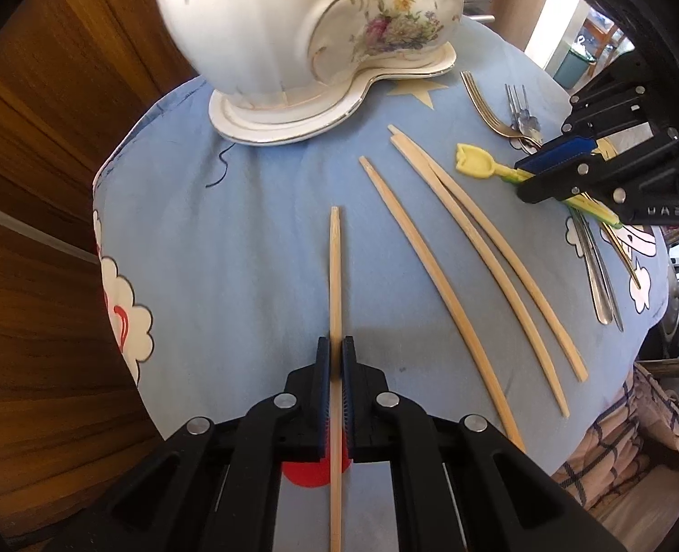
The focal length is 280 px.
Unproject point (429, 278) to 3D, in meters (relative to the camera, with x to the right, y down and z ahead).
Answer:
(0.044, 0.001, 0.131)

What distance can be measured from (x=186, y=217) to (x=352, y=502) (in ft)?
0.580

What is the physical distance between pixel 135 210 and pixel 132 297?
2.18 inches

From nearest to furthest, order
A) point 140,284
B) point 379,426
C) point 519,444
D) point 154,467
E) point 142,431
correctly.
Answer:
point 154,467 < point 379,426 < point 519,444 < point 140,284 < point 142,431

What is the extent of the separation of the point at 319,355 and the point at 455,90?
8.01 inches

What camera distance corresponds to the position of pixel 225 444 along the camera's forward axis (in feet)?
0.206

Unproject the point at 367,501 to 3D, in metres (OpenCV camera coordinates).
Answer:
(0.015, 0.113, 0.106)

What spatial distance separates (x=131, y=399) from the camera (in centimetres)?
27.0

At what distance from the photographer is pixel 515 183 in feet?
0.460

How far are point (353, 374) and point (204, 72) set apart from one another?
147mm

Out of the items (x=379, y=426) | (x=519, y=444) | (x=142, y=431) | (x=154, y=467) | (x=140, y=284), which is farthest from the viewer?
(x=142, y=431)

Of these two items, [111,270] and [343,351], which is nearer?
[343,351]

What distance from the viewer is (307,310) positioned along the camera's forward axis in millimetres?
128

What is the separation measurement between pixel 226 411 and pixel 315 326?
6.2cm

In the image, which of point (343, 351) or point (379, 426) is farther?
point (343, 351)

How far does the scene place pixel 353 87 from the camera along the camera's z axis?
0.135m

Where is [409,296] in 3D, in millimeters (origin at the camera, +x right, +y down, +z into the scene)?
(33, 9, 129)

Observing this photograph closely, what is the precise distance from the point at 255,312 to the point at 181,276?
0.158 feet

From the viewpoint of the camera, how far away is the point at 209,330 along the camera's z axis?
12.6cm

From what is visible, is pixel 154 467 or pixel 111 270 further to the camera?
pixel 111 270

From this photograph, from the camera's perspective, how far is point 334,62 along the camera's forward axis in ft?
0.331

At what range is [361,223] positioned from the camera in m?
0.138

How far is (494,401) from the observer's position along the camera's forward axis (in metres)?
0.114
